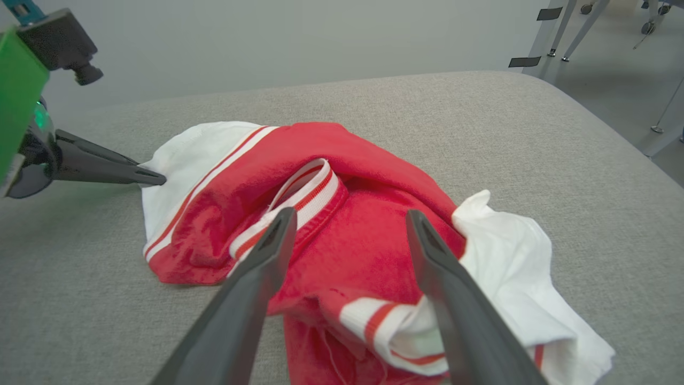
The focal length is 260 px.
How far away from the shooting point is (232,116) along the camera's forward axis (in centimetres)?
30.9

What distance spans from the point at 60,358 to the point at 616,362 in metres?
0.320

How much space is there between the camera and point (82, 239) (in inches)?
7.69

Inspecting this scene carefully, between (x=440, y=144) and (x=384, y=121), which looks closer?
(x=440, y=144)

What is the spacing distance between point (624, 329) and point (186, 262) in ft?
0.867

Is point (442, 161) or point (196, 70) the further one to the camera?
point (196, 70)

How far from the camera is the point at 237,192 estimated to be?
15.3 centimetres

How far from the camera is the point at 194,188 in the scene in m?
0.205

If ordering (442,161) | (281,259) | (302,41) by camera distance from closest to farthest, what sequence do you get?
(281,259) → (442,161) → (302,41)

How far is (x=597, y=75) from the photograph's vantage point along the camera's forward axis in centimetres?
129.9

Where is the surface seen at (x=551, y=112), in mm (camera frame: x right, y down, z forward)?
(243, -91, 296)

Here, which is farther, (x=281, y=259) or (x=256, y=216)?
(x=256, y=216)

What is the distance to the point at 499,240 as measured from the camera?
120 mm

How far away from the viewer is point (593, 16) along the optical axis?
1194 millimetres

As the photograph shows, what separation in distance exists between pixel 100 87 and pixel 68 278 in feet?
2.007

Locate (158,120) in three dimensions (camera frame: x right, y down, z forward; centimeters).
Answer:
(-22.4, -8.7, 31.5)

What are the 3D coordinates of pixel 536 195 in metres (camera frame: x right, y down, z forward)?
(0.158, 0.003, 0.209)

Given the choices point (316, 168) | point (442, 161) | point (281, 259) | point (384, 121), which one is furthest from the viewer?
point (384, 121)

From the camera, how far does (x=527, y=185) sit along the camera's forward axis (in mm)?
216

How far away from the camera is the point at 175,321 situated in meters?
0.156

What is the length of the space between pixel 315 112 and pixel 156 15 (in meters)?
0.428

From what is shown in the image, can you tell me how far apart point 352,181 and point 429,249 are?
84 millimetres

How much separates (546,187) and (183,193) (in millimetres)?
300
